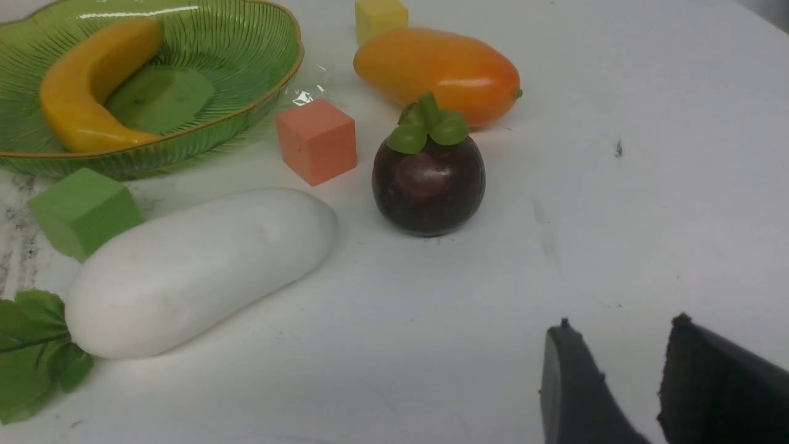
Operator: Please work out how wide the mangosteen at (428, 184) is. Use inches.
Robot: 2.5in
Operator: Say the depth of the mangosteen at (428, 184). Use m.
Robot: 0.286m
